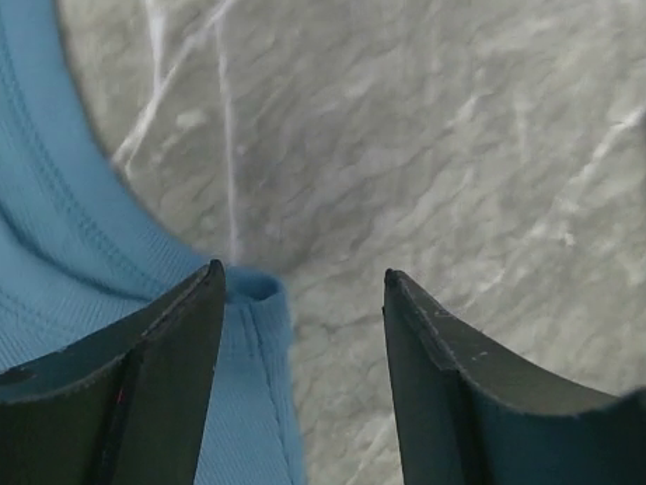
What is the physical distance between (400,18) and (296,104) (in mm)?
50

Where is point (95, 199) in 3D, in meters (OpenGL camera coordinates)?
(-0.069, 0.013, -0.166)

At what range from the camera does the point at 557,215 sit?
0.793ft

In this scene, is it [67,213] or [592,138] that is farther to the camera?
[592,138]

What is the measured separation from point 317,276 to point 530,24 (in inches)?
5.19

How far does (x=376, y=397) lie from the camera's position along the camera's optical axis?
8.82 inches

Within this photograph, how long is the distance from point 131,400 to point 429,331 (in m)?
0.051

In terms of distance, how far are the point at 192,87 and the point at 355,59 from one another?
5.8cm

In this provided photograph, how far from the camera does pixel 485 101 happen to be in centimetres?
21.4

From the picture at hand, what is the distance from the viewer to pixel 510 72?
0.707 feet

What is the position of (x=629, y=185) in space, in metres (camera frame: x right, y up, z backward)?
(0.145, 0.027, -0.256)

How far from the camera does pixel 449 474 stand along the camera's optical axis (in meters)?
0.075

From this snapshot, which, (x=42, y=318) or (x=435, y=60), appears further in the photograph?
(x=435, y=60)

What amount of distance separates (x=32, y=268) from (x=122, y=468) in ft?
0.344

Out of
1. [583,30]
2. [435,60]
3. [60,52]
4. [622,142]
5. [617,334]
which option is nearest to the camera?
[60,52]

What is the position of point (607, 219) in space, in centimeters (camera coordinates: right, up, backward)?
(13.3, 1.1, -25.5)

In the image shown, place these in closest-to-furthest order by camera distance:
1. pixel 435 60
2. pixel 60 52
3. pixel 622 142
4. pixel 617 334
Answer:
pixel 60 52 → pixel 435 60 → pixel 622 142 → pixel 617 334

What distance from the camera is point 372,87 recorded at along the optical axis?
194 millimetres

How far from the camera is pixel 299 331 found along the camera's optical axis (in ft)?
0.668

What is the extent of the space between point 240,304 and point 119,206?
52 millimetres

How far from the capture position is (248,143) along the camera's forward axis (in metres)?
0.181

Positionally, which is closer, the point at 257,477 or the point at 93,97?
the point at 93,97

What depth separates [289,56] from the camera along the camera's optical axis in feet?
0.589
